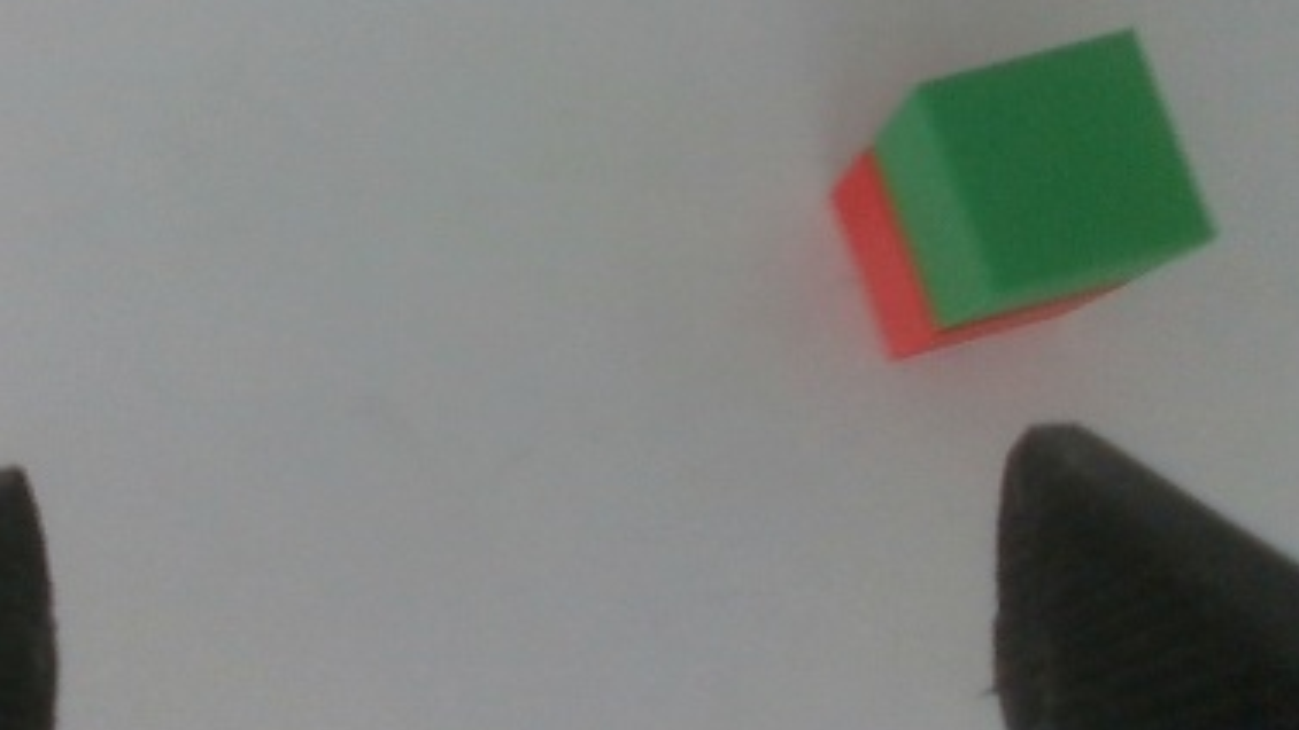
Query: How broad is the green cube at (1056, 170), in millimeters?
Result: Around 61 mm, I'd say.
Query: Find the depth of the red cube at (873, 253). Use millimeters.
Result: About 396 mm.
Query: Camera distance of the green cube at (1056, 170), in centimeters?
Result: I'd say 31.3 cm.
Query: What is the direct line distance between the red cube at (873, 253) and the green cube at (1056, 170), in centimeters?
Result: It's about 8.8 cm.
